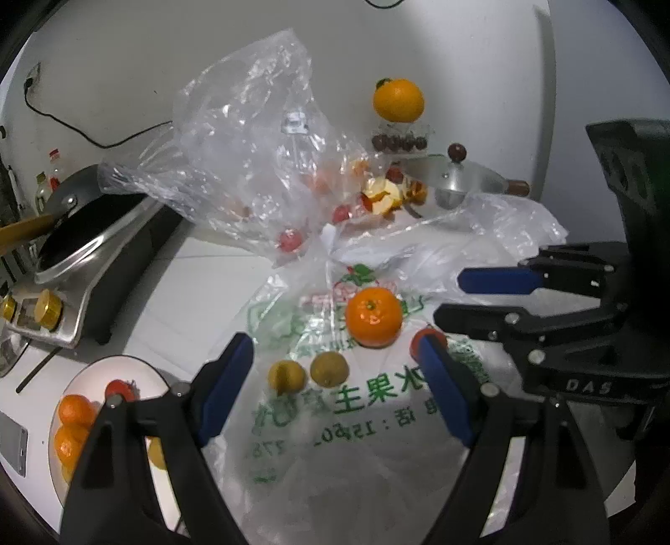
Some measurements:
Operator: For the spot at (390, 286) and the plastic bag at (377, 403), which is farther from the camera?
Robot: The spot at (390, 286) is the farther one.
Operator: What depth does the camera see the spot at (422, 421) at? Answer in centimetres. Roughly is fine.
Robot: 15 centimetres or so.
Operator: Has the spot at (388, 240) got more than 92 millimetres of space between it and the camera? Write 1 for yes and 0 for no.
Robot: 1
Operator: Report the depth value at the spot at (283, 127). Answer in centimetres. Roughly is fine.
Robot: About 26 centimetres.
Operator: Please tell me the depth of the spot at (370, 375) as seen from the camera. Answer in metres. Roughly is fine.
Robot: That's 0.18 metres.
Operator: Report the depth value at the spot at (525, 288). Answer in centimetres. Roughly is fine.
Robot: 13 centimetres or so.
